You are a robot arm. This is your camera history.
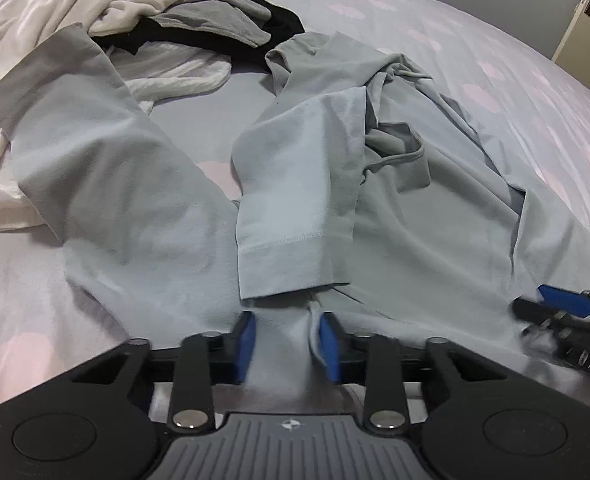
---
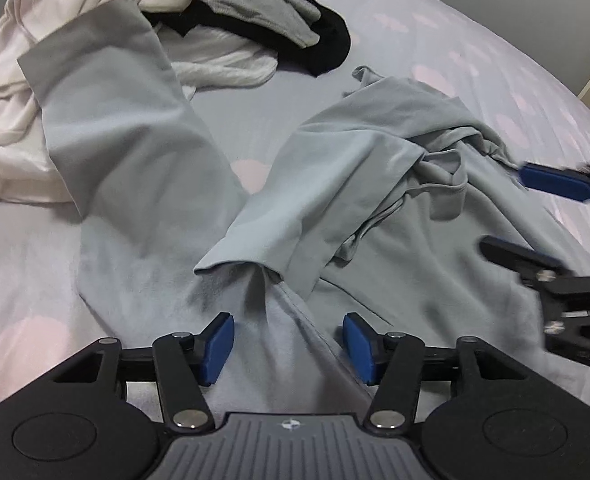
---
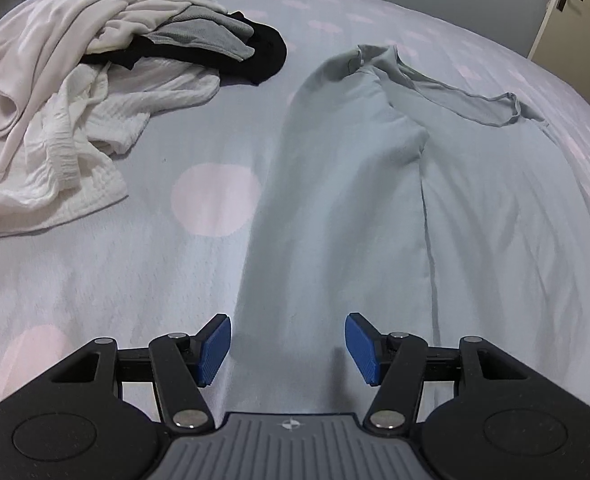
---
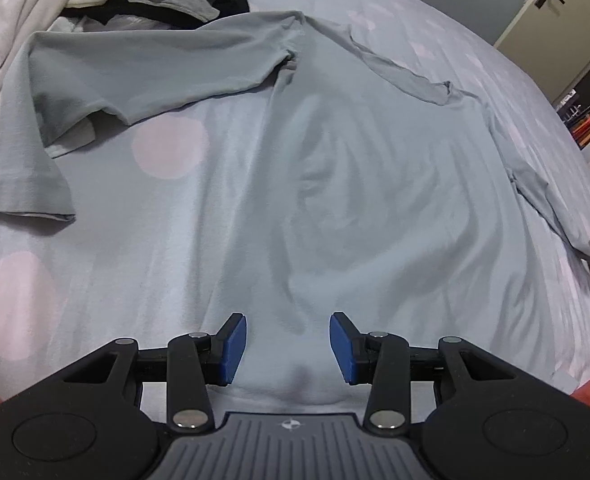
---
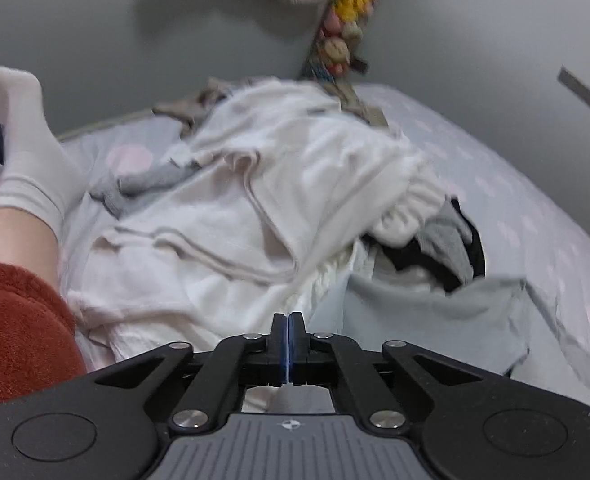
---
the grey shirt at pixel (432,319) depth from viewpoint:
33.4 centimeters
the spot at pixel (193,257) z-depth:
25.9 centimeters
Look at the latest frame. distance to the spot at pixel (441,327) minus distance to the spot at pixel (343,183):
5.2 centimeters
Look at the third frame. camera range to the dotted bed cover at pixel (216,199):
23.7 centimeters
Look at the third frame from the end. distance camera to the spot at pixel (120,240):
20.3 centimeters
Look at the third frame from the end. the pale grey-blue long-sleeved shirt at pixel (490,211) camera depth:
28.1 centimeters
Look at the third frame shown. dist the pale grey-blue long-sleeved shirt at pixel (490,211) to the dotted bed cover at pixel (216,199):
24.8 centimeters
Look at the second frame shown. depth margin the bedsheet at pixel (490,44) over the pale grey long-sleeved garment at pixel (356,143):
52.2 centimeters
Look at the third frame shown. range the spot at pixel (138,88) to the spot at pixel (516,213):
39.3 centimeters
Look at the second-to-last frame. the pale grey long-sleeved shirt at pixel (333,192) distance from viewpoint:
29.4 centimeters
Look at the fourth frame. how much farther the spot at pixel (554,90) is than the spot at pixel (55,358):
153.0 centimeters
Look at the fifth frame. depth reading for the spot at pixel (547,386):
32.8 centimeters
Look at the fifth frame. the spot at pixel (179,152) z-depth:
37.7 centimeters
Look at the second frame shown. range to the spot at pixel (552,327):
12.1 centimeters
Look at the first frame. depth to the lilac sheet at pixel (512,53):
70.0 centimeters
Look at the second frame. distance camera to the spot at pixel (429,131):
27.5 centimeters
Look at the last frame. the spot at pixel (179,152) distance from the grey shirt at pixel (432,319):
34.7 centimeters
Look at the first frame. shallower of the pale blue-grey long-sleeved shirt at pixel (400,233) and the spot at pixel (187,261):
The spot at pixel (187,261)
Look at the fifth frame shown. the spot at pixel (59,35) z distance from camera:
71.7 centimeters
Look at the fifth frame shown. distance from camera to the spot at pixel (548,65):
128.7 centimeters
